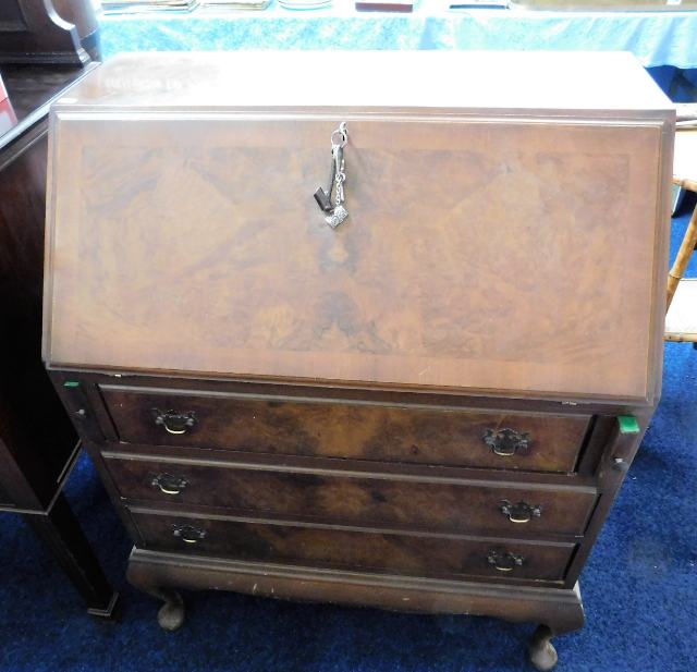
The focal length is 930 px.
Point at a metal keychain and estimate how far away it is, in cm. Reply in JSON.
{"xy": [335, 180], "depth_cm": 112.3}
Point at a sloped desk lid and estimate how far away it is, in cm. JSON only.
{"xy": [414, 244], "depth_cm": 112.1}
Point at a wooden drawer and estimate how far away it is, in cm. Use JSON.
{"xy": [346, 428], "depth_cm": 119.9}
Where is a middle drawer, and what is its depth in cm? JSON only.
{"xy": [356, 496], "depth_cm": 129.1}
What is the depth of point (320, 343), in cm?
112.6
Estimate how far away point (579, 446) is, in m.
1.165
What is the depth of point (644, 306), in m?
1.086
